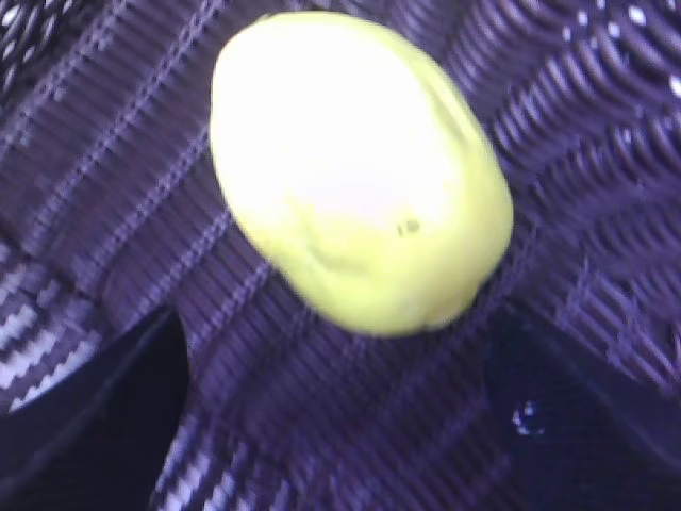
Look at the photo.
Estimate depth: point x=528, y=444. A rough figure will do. 10 cm
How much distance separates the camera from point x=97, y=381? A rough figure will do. 9 cm
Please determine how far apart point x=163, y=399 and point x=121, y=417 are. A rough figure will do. 2 cm
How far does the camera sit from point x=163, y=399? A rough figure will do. 11 cm
